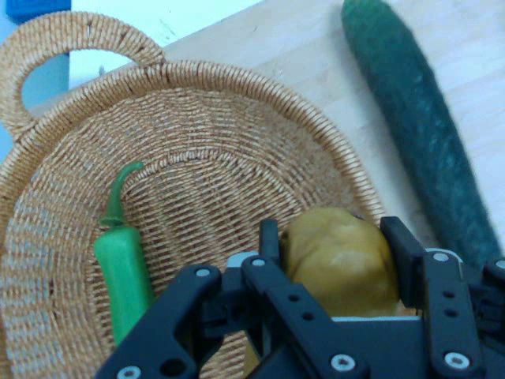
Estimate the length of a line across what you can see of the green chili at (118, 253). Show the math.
Real span ≈ 3.0 cm
Endpoints: (96, 255), (142, 251)
Span in pixels = √((142 − 96)² + (255 − 251)²) = 46 px
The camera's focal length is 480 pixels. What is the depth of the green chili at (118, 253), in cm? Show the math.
Distance from the camera = focal length × real span ÷ span in pixels = 480 × 3.0 ÷ 46 = 31.3 cm
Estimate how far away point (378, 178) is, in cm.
32.3
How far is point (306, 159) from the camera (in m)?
0.312
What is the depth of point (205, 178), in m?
0.340
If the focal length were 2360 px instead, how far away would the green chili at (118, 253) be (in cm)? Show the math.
Distance from the camera = focal length × real span ÷ span in pixels = 2360 × 3.0 ÷ 46 = 153.9 cm
